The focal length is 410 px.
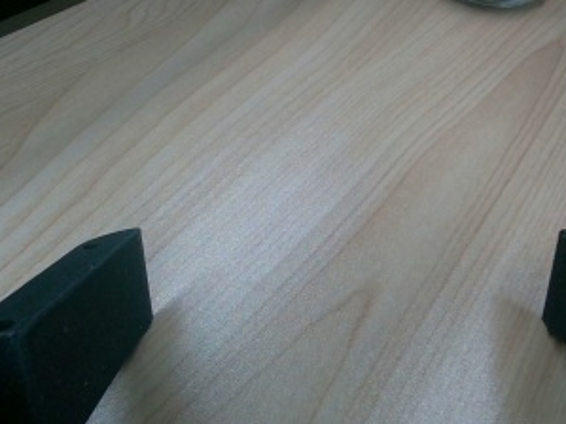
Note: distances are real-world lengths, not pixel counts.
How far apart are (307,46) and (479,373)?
132 millimetres

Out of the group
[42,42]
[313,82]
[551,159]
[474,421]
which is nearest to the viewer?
[474,421]

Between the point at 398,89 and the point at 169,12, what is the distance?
10.9 cm

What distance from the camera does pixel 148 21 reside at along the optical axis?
180mm

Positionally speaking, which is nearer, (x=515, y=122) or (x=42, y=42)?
(x=515, y=122)

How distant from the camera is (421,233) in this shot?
0.107 meters

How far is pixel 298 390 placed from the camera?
0.278ft

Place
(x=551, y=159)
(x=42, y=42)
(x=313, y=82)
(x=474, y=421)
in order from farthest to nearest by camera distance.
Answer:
(x=42, y=42), (x=313, y=82), (x=551, y=159), (x=474, y=421)

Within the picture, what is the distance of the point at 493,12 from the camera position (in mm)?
175

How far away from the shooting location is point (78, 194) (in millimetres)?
121

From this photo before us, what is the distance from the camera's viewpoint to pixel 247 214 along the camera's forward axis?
11.4cm

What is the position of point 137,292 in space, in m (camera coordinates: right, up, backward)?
(-0.027, -0.015, -0.079)

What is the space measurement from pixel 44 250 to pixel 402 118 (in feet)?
0.370

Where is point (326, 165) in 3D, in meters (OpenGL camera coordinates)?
(0.013, 0.014, -0.123)

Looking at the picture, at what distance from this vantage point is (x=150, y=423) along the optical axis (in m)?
0.083

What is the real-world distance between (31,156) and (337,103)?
10.0cm

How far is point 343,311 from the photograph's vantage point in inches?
3.74

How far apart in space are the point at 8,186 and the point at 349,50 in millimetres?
126

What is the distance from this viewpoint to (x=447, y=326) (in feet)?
0.300

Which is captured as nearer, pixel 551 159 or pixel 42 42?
pixel 551 159

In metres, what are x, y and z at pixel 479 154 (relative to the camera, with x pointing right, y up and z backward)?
(0.061, 0.018, -0.123)

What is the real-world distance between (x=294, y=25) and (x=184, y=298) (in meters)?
0.128

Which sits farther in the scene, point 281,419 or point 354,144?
point 354,144
